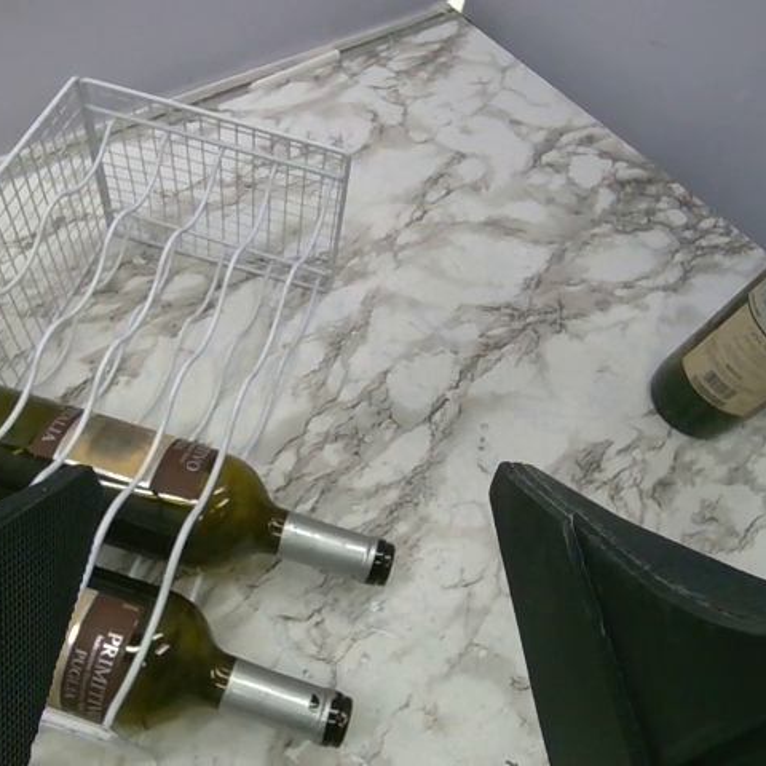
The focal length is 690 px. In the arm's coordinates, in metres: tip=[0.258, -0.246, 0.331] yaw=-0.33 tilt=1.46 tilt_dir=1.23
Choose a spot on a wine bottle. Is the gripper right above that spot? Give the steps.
Wine bottle: pixel (193, 674)
Going straight down, the gripper lands at: (261, 700)
Gap right in the picture ≈ -0.036 m
Gap up in the picture ≈ 0.011 m
Picture right, in the arm's axes = (cos(yaw), sin(yaw)) = (cos(-0.33), sin(-0.33)) = (0.946, -0.324)
Picture up, in the arm's axes = (-sin(yaw), cos(yaw)) = (0.324, 0.946)
Move = gap right · picture right + gap up · picture up = -0.036 · (0.946, -0.324) + 0.011 · (0.324, 0.946) = (-0.030, 0.022) m
Target = tip + move = (0.258, -0.246) + (-0.030, 0.022) = (0.228, -0.224) m
Length of the move = √((-0.030)² + 0.022²) = 0.037 m
Lined up (within 0.02 m)? 0.037 ≥ 0.02, so no
